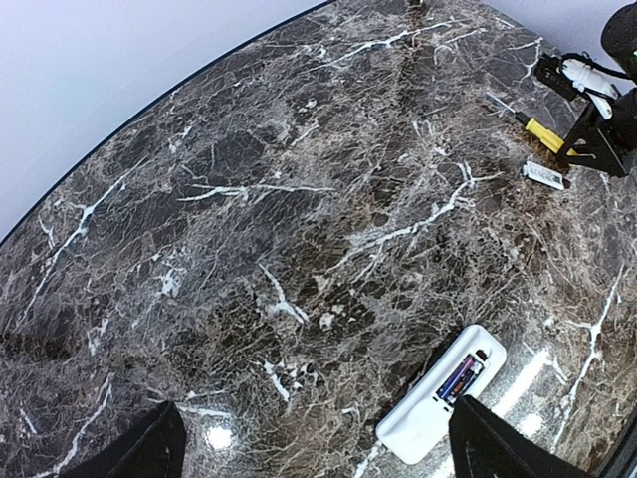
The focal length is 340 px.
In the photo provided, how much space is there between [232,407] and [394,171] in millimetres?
284

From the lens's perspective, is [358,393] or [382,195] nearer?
[358,393]

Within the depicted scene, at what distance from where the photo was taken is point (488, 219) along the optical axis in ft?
1.060

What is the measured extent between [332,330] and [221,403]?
12.2 cm

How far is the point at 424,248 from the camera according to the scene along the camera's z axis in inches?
12.50

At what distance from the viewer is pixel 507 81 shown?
0.398 meters

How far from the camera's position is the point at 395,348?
0.936ft

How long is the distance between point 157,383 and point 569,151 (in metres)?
0.520

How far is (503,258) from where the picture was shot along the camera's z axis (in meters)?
0.307

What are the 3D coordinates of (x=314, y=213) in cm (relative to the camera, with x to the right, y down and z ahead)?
(0.4, -2.7, 33.9)

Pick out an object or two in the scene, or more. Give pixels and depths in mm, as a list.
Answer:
- dark purplish-blue battery (455, 377): 254 mm

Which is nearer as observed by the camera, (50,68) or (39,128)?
(50,68)

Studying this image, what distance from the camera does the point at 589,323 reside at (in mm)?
271

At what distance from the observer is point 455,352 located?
26.3 cm

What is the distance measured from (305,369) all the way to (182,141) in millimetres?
299

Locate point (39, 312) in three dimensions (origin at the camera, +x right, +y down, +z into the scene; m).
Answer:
(-0.331, 0.088, 0.320)

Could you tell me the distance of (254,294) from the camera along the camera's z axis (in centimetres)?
31.3

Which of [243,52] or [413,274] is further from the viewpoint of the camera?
[243,52]
